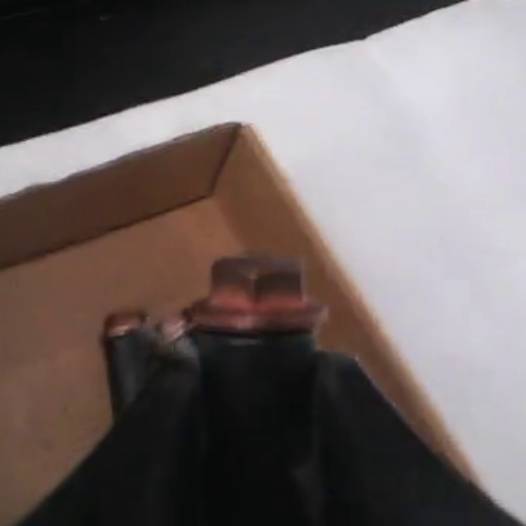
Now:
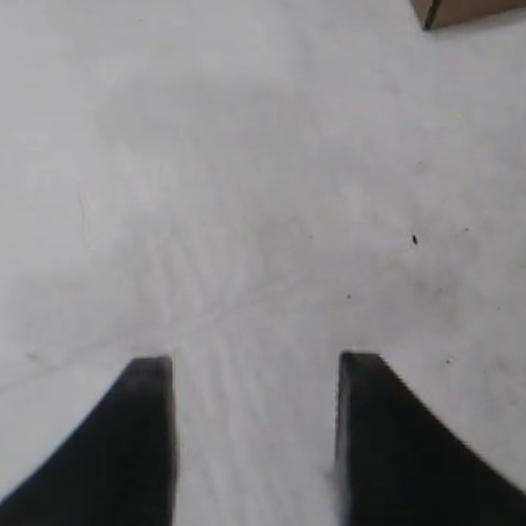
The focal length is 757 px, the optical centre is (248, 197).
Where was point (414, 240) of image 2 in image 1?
out of view
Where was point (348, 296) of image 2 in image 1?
out of view
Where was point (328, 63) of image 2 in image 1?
out of view
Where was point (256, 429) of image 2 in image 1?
out of view
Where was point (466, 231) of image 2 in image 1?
out of view
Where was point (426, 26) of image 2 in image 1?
out of view
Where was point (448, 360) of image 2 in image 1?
out of view
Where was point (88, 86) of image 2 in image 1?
out of view
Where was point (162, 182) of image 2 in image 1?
out of view
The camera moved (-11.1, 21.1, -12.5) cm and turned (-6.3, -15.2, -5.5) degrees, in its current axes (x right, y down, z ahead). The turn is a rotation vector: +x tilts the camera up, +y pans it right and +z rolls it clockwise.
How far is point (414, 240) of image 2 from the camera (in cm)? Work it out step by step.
Match in image 1: out of view, so can't triangulate
Estimated depth ≈ 32.5 cm
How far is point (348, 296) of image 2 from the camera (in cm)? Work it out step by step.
Match in image 1: out of view, so can't triangulate
Estimated depth ≈ 31.4 cm
